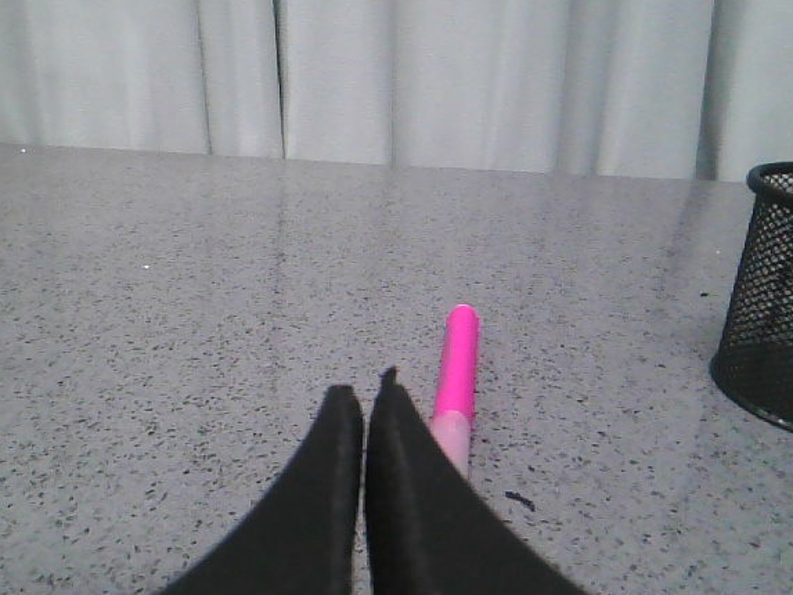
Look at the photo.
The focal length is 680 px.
How much further along its pointing direction must the tool tip go to reach the level of the pen @ (x=457, y=365)? (Unit: centimeters) -> About 16 centimeters along the axis.
How far do I shift left or right to line up with the pen @ (x=457, y=365)? (Unit: centimeters) -> It comes to 4 centimeters to the right.
